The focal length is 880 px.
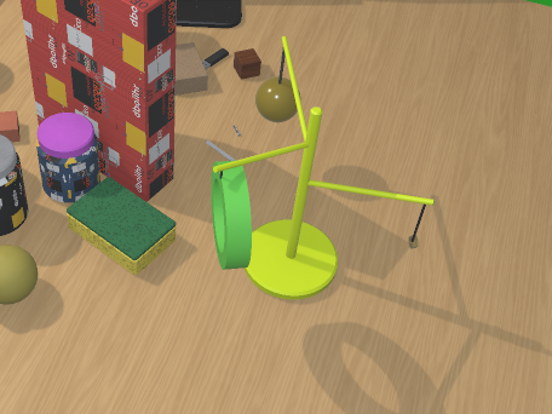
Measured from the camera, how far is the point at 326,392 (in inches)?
38.14

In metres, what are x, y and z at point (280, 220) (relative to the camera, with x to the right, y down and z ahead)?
(0.005, 0.017, 1.104)

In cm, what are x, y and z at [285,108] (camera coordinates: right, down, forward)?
(1.1, -12.0, 107.3)

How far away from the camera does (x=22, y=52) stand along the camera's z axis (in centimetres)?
128.3

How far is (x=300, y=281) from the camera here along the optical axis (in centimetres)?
104.6

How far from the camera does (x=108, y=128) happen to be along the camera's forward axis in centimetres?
106.9

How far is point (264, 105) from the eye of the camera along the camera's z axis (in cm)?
107.5

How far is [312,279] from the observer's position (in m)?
1.050

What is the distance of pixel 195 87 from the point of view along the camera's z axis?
1.256 m

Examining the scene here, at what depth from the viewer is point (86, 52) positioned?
99.9 cm

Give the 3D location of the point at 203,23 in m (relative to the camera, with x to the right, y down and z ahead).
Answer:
(-0.111, -0.283, 1.354)

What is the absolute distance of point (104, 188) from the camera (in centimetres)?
108.2
